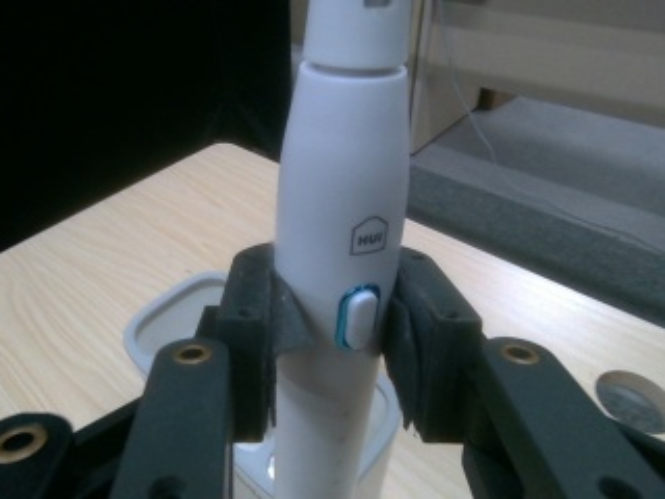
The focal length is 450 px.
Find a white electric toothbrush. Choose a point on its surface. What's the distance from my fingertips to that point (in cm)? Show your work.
Where the fingertips would meet: pixel (321, 284), depth ≈ 11.2 cm
White electric toothbrush: pixel (343, 184), depth ≈ 7.8 cm
Forward = object depth − fingertip depth = 7.8 − 11.2 = -3.4 cm
Right of the fingertips ≈ 0.1 cm
Down from the fingertips ≈ -2.0 cm
Total distance = √(forward² + right² + down²) = √((-3.4)² + 0.1² + (-2.0)²) = 3.9 cm
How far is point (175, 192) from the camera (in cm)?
55.8
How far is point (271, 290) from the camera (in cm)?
9.2
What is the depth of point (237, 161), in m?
0.608
